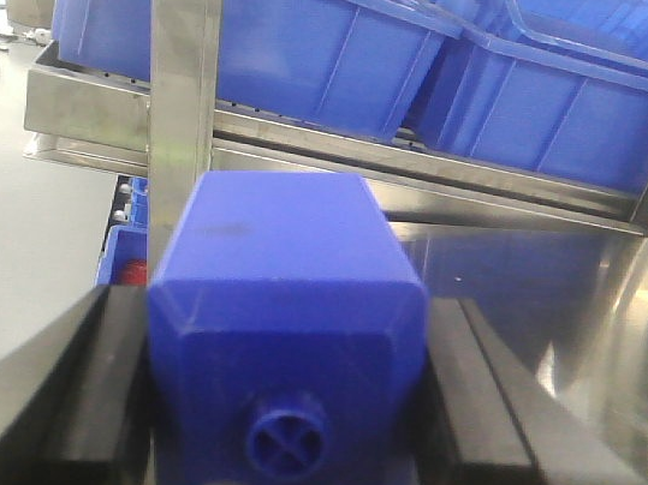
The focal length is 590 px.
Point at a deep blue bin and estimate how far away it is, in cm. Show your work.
Position in the image: (287, 307)
Opposite edges: (150, 338), (423, 338)
Span in the image = 423 - 150 = 273 px
Real span ≈ 4.1 cm
Depth = focal length * real span / span in the image = 590 * 4.1 / 273 = 8.9 cm
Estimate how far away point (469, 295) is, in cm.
55.8
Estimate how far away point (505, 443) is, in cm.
7.4
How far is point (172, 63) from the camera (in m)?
0.553
